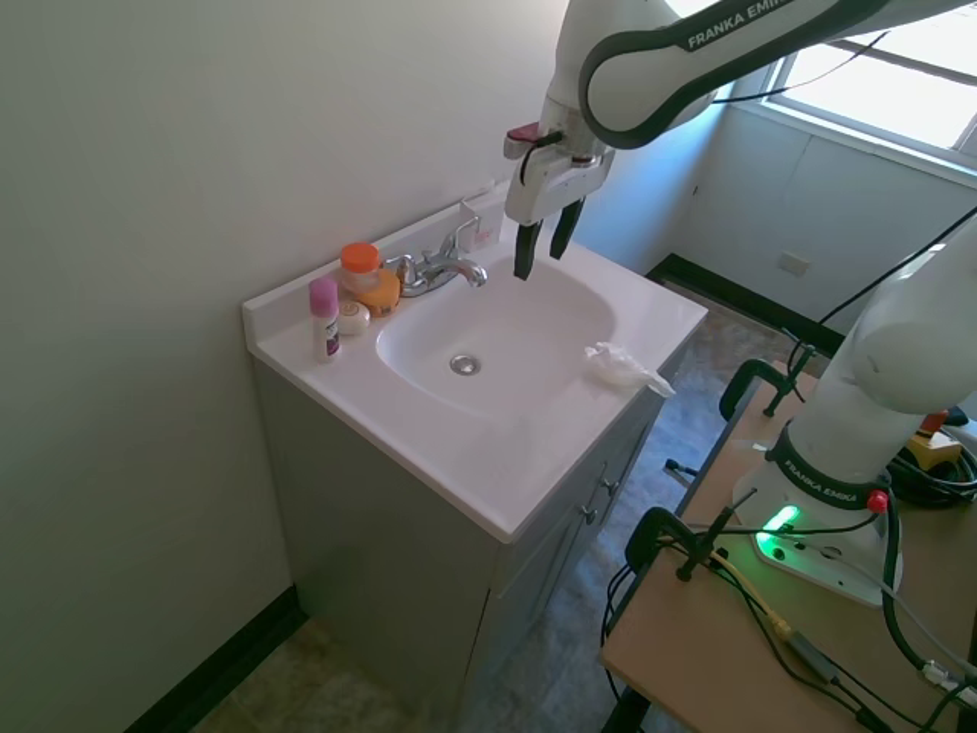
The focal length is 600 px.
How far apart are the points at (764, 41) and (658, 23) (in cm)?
15.0
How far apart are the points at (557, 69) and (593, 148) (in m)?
0.09
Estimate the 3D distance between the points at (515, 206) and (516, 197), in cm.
1.1
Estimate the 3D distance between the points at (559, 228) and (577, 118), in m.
0.19
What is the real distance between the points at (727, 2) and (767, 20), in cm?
3.5
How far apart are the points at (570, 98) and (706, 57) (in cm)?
18.1
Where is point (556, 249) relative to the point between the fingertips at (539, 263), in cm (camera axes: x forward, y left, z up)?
2.1, -2.6, 2.3
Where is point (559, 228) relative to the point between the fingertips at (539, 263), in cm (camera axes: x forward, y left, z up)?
0.2, -2.8, 4.9
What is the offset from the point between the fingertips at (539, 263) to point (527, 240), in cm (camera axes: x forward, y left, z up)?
-7.6, 2.2, 1.6
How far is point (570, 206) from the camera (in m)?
0.80
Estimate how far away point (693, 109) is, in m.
0.58
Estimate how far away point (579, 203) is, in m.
0.80
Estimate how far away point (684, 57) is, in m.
0.50
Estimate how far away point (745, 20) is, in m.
0.47
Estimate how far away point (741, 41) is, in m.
0.48
